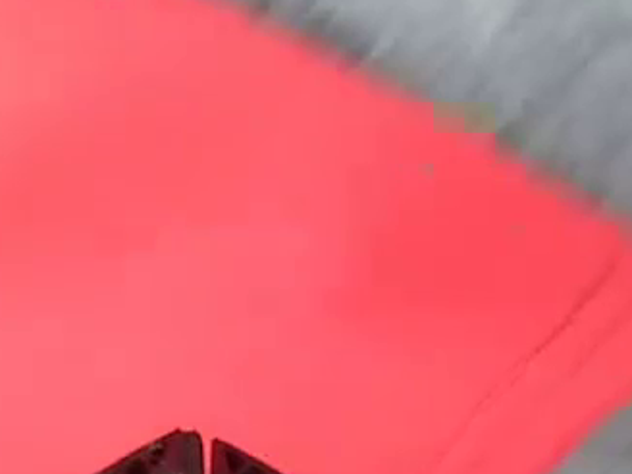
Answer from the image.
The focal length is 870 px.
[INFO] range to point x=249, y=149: 15.4 centimetres
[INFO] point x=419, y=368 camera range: 17.1 centimetres
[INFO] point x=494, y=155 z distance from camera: 15.6 centimetres
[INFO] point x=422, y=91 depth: 15.2 centimetres
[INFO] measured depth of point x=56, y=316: 16.5 centimetres
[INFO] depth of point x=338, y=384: 17.2 centimetres
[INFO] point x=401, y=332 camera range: 16.8 centimetres
